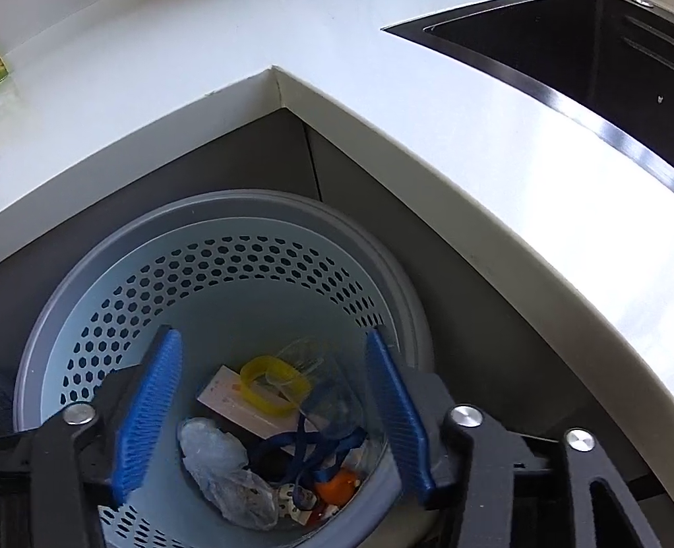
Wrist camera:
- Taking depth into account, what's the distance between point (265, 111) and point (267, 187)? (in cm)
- 7.2cm or so.
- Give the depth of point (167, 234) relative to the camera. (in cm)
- Approximately 29.2cm.
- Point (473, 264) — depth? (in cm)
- Somewhere near 18.2cm.
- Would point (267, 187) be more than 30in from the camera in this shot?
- Nope.
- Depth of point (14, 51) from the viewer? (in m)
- 0.493m or so.
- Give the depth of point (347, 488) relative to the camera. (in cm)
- It's 35.7cm away.
